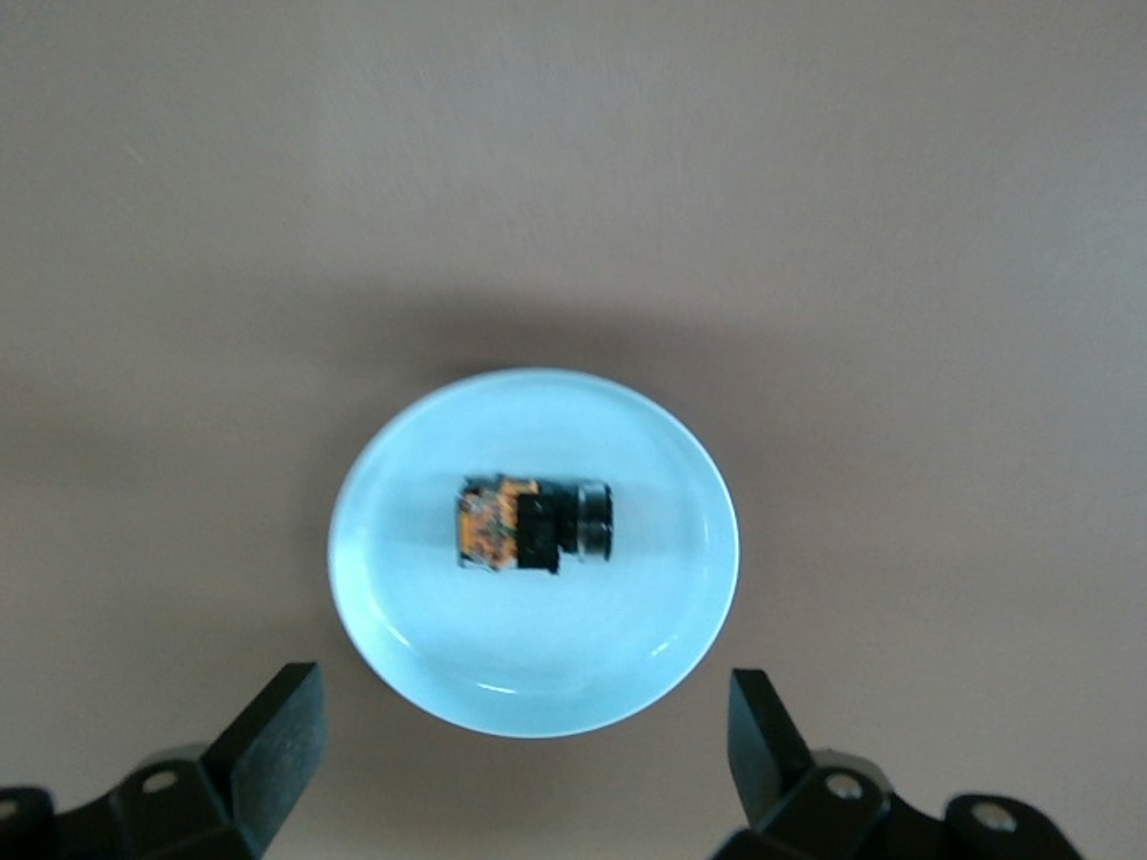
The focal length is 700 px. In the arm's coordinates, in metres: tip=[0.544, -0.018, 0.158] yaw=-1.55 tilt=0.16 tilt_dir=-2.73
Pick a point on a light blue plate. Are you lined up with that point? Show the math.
Light blue plate: at (511, 653)
Going straight down, the gripper lands at: (528, 477)
Error right in the image ≈ -0.012 m
Error up in the image ≈ -0.094 m
Image right, in the arm's axes = (cos(yaw), sin(yaw)) = (cos(-1.55), sin(-1.55)) = (0.021, -1.000)
Image up, in the arm's axes = (-sin(yaw), cos(yaw)) = (1.000, 0.021)
Move = error right × image right + error up × image up = -0.012 × (0.021, -1.000) + (-0.094) × (1.000, 0.021) = (-0.094, 0.010) m
Target = tip + move = (0.544, -0.018) + (-0.094, 0.010) = (0.450, -0.008) m
Distance to move = √((-0.094)² + 0.010²) = 0.095 m
Lined up (within 0.02 m)? 0.095 ≥ 0.02, so no
